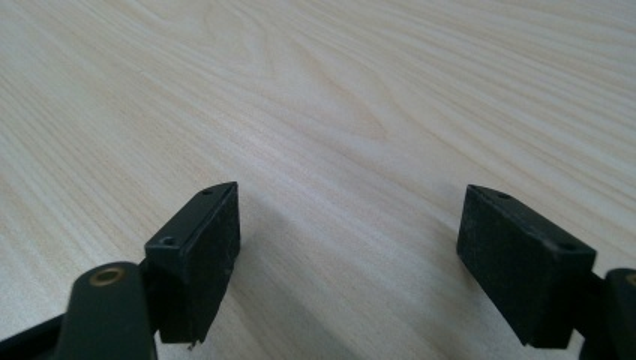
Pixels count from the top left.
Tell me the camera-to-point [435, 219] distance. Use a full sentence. From the lens, point [435, 219] is about 11.0 centimeters away.
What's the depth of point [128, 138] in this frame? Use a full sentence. The range from the camera to point [128, 138] is 12.7 centimeters.
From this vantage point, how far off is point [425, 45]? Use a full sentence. The z-distance from the camera to point [425, 45] is 15.5 centimeters.
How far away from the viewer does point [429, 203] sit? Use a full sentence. In camera coordinates, point [429, 203] has a depth of 11.4 centimeters.
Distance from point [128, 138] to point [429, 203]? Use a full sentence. The distance separating point [429, 203] and point [128, 138] is roughly 11.7 centimeters.
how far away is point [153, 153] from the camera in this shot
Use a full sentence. In camera coordinates, point [153, 153] has a depth of 12.3 centimeters.
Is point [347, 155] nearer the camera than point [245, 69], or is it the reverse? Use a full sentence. From the camera's viewpoint, the closer of point [347, 155] and point [245, 69] is point [347, 155].
